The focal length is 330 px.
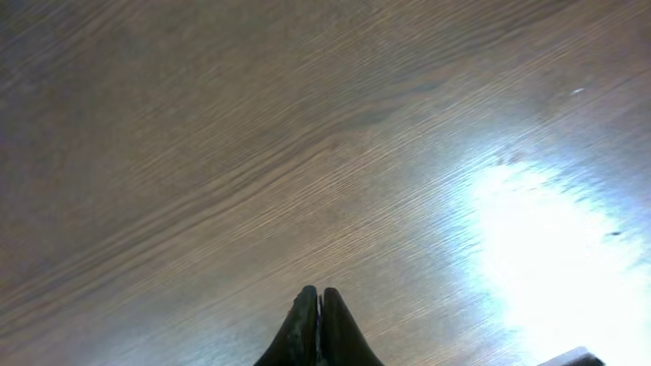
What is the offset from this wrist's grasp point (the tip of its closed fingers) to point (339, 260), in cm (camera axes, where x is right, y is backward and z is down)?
(1.5, -20.5, 3.7)

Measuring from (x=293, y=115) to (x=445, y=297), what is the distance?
21.7cm

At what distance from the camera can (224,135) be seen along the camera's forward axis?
27.5 cm

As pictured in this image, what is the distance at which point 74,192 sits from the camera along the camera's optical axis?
0.285 metres

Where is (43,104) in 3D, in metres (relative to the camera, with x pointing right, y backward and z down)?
(-0.230, -0.269, -0.064)

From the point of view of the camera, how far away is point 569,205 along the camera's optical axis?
0.288 meters

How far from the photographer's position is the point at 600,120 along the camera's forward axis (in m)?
0.272

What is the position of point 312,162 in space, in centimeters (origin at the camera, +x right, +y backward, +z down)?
(-0.8, -28.0, -1.7)

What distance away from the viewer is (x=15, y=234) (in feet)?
0.964

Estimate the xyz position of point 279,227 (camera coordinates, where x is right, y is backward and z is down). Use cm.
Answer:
(-3.8, -29.3, 4.0)

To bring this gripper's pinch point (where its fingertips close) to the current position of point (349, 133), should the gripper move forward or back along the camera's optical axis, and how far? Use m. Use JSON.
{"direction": "forward", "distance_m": 0.180}

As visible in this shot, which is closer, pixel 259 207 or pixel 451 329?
pixel 259 207

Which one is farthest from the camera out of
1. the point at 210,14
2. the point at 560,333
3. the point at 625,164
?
the point at 560,333

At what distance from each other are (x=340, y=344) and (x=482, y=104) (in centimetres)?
26.1

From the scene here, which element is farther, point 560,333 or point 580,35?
point 560,333

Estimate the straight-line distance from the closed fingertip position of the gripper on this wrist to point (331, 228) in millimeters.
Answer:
198

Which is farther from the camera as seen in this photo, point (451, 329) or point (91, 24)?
point (451, 329)

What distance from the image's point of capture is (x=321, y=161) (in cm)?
27.9

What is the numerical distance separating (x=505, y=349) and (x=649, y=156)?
215 mm

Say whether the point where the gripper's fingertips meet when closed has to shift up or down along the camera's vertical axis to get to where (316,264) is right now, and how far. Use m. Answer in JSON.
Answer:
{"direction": "down", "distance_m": 0.041}

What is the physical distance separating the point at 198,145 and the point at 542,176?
0.967 feet

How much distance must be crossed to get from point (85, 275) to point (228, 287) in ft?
0.434

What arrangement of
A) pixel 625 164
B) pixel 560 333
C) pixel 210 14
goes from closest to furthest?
1. pixel 210 14
2. pixel 625 164
3. pixel 560 333

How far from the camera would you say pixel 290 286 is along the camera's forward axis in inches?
12.03

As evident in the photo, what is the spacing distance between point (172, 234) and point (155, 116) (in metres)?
0.104

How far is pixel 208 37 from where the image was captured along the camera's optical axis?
0.846 feet

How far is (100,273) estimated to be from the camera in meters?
0.302
